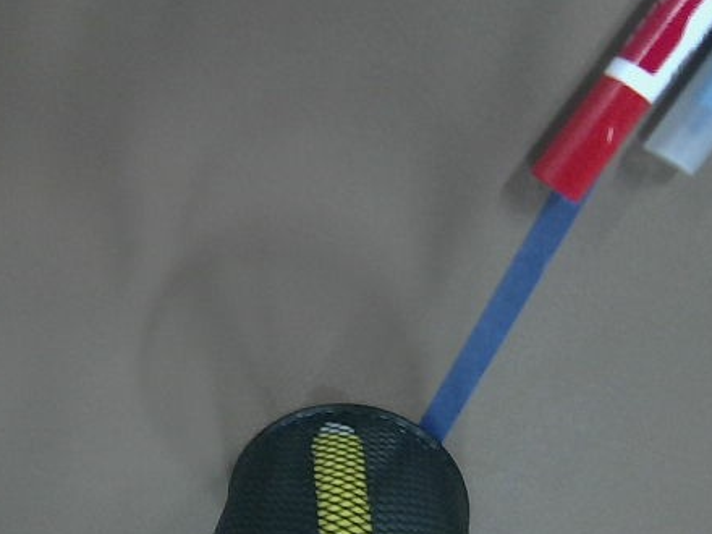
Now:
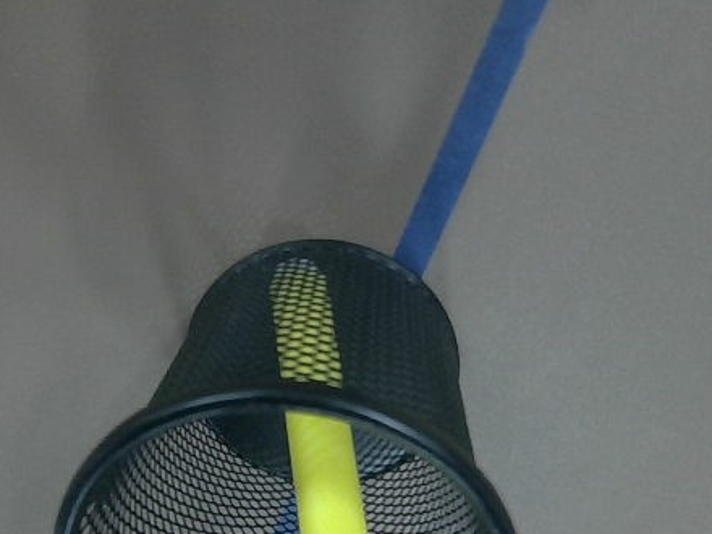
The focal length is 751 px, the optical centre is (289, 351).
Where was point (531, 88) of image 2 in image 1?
[546, 302]
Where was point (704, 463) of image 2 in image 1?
out of view
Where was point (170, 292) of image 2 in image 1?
[222, 436]
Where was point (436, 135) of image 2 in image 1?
[463, 331]
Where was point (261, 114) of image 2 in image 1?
[317, 300]
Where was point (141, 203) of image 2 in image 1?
[206, 361]
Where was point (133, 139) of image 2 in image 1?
[206, 310]
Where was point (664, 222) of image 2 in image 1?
[651, 417]
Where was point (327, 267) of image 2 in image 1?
[365, 436]
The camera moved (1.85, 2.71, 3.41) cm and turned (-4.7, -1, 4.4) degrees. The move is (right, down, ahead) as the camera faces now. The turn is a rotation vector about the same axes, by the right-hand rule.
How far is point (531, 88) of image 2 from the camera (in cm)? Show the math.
Same point in image 1: (546, 302)
Lens distortion: small
Without the rotation = (546, 302) rotated by (4.7, 1, -4.4) degrees = (556, 219)
Shift in y = 219 − 88 = 131 px
Pixels from centre = 219 − 351 = -132 px
Depth = (focal length × move down − pixels from centre × move ahead) ÷ shift = (751 × 2.71 − (-132) × 3.41) ÷ 131 = (2035.21 − (-450.12)) ÷ 131 = 2485.33 ÷ 131 = 19.0 cm
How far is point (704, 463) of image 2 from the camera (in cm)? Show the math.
Same point in image 1: out of view, so can't triangulate
Depth ≈ 22.8 cm
